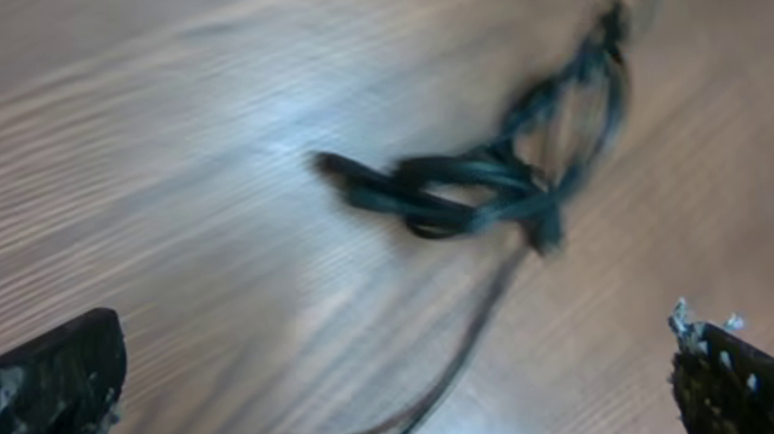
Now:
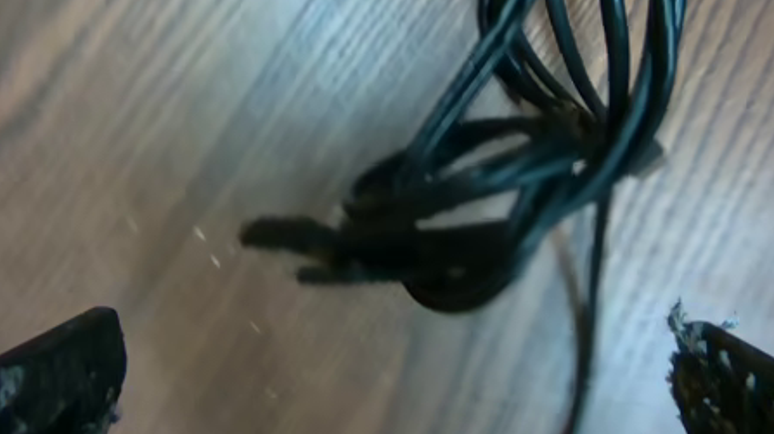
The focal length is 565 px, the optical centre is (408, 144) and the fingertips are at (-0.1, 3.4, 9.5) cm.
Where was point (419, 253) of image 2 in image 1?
[419, 201]
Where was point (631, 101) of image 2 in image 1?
[574, 174]
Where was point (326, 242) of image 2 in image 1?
[367, 180]
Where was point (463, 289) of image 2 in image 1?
[447, 228]
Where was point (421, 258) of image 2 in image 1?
[419, 203]
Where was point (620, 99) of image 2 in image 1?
[570, 172]
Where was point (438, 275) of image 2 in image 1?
[427, 217]
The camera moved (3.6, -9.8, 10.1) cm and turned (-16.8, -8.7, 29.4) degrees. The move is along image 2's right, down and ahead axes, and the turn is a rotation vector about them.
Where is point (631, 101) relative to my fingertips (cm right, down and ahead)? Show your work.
Match in image 1: (574, 174)
Lens distortion: small
Corrected for the turn = (574, 174) rotated by (16.8, 8.7, -29.4) degrees = (628, -111)
Disparity in y = -111 - 101 = -212 px
Pixels from centre = -111 - 144 = -255 px
Depth = (focal length × move down - pixels from centre × move ahead) / disparity = (565 × (-9.8) - (-255) × 10.1) / (-212) = (-5537 - (-2575.5)) / (-212) = -2961.5 / (-212) = 14.0 cm
Right of the camera = (x - centre x) × depth / focal length = (631 - 408) × 14.0 / 565 = 5.5 cm
Down from the camera = (y - centre y) × depth / focal length = (101 - 144) × 14.0 / 565 = -1.1 cm
From the fingertips = (right, down, depth) - fingertips = (5.5, -1.1, 14.0) - (-0.1, 3.4, 9.5) = (5.6, -4.5, 4.5) cm
Between the fingers? no
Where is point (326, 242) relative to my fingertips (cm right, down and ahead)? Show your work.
Match in image 1: (367, 180)
Lens distortion: small
Corrected for the turn = (367, 180) rotated by (16.8, 8.7, -29.4) degrees = (431, 13)
Disparity in y = 13 - 242 = -229 px
Pixels from centre = 13 - 144 = -131 px
Depth = (focal length × move down - pixels from centre × move ahead) / disparity = (565 × (-9.8) - (-131) × 10.1) / (-229) = (-5537 - (-1323.1)) / (-229) = -4213.9 / (-229) = 18.4 cm
Right of the camera = (x - centre x) × depth / focal length = (326 - 408) × 18.4 / 565 = -2.7 cm
Down from the camera = (y - centre y) × depth / focal length = (242 - 144) × 18.4 / 565 = 3.2 cm
From the fingertips = (right, down, depth) - fingertips = (-2.7, 3.2, 18.4) - (-0.1, 3.4, 9.5) = (-2.6, -0.2, 8.9) cm
Between the fingers? no
